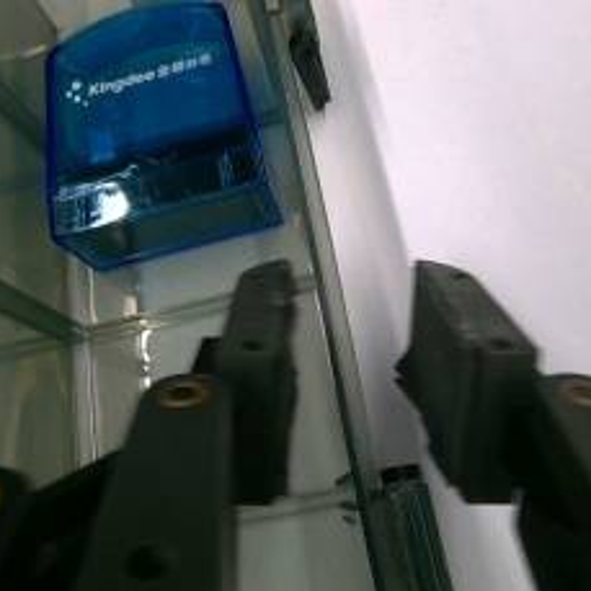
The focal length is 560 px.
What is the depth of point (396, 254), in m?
0.135
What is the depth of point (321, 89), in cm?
14.1
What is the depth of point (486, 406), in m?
0.077
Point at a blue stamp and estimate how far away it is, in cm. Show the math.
Position in the image: (158, 132)
Edge pixels: (47, 158), (252, 105)
Span in pixels = sqrt((252 - 47)^2 + (158 - 105)^2) = 212 px
Actual span: about 4.9 cm
Distance from the camera = focal length * actual span / span in pixels = 560 * 4.9 / 212 = 12.9 cm
